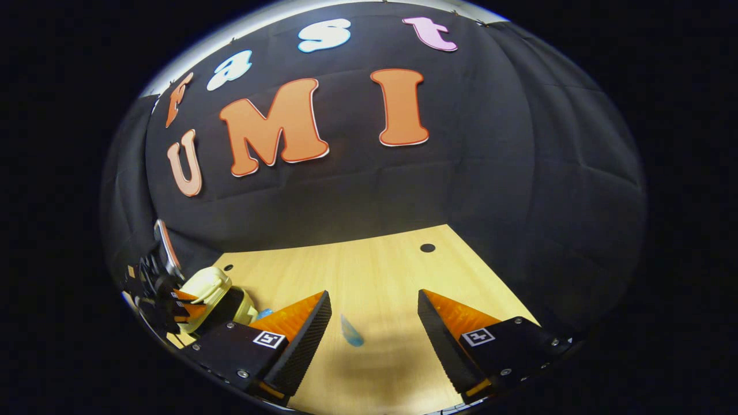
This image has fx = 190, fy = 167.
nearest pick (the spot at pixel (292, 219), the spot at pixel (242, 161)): the spot at pixel (242, 161)
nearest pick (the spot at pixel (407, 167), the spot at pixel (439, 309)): the spot at pixel (439, 309)
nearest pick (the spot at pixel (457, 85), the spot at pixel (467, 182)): the spot at pixel (457, 85)
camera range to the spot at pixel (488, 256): 77.1 cm
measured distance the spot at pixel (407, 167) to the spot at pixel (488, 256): 65.8 cm
